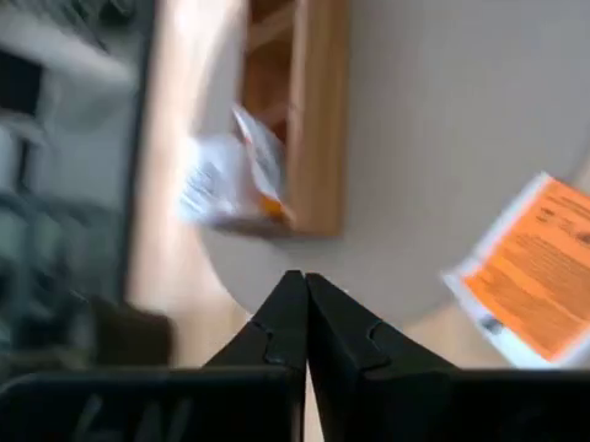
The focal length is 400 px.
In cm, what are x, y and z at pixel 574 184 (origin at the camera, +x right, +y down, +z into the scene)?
(13.5, -1.7, 20.0)

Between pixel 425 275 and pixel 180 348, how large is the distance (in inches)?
11.25

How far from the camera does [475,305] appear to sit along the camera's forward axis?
0.221 metres

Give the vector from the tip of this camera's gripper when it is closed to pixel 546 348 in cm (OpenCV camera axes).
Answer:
(11.7, 4.1, 8.6)

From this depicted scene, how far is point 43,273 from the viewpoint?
2.435m

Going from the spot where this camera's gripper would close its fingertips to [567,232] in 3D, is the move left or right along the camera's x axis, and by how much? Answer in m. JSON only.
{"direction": "right", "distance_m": 0.126}

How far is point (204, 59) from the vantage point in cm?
47.0

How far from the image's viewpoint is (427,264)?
243 mm

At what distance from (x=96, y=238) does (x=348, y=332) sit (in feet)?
8.890

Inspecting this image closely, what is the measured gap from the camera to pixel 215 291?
0.388 metres

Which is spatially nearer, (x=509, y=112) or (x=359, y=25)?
(x=509, y=112)

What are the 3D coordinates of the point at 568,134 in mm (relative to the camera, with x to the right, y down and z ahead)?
(134, -43, 204)

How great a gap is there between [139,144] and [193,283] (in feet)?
0.832

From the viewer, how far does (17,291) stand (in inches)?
91.72

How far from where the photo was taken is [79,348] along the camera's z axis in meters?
0.399

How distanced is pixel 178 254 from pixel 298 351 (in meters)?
0.404

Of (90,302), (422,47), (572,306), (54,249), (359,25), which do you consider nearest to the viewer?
(572,306)

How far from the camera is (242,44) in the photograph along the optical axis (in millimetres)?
331

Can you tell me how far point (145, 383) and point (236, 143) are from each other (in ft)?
0.913

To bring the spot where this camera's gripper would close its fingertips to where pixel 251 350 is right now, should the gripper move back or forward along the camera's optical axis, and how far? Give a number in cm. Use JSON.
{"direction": "back", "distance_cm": 4.6}

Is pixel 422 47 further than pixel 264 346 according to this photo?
Yes

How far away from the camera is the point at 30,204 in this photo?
237.0cm

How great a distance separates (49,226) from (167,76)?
239.3 cm

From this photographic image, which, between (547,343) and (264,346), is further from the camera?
(547,343)

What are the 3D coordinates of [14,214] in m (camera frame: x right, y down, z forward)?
(-1.736, -0.042, 2.332)

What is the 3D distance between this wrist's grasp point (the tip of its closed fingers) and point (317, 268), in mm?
191

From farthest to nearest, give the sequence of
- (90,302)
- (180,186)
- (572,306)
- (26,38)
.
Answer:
(26,38)
(180,186)
(90,302)
(572,306)
